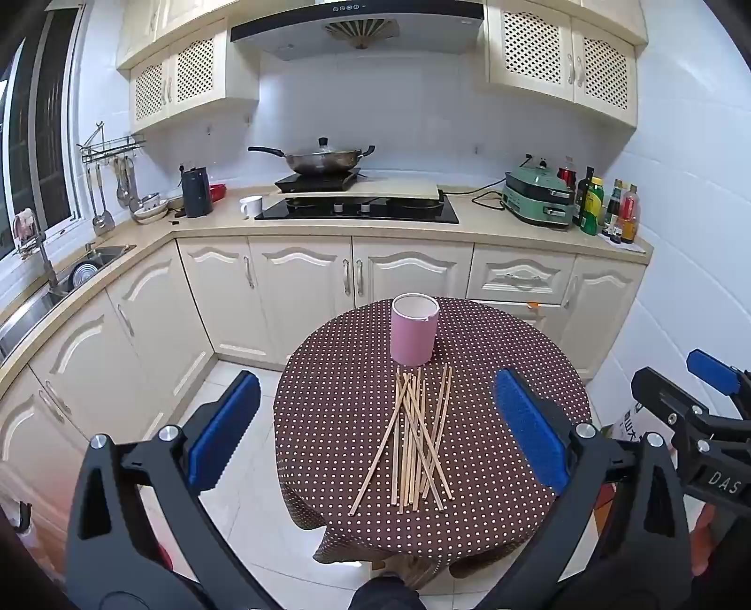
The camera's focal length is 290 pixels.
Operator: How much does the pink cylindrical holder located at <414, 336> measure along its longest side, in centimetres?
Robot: 13.1 cm
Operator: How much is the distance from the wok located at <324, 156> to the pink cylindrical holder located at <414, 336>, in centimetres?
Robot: 80.3 cm
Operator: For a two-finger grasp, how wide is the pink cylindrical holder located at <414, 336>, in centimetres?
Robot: 7.6 cm
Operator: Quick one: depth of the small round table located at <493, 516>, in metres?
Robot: 0.255 m
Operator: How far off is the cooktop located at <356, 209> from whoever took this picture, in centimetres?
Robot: 100.3 cm
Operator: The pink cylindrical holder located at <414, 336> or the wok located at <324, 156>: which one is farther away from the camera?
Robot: the wok
